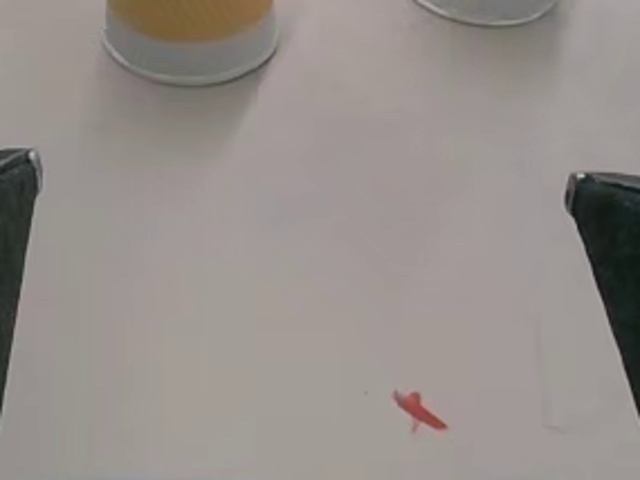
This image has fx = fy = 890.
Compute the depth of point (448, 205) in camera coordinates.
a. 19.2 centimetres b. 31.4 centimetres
b
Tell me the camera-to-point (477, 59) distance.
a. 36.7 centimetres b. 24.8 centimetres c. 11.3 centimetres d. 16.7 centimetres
a
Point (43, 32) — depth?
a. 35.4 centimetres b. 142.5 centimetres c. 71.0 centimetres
a
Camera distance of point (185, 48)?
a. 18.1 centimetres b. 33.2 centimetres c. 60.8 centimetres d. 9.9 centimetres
b
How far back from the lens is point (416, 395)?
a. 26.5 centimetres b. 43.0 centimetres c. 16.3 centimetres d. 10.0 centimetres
a
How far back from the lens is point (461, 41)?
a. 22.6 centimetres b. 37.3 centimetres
b
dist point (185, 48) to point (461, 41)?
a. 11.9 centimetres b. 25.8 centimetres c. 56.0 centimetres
a
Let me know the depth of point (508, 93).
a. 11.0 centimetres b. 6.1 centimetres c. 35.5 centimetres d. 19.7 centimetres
c
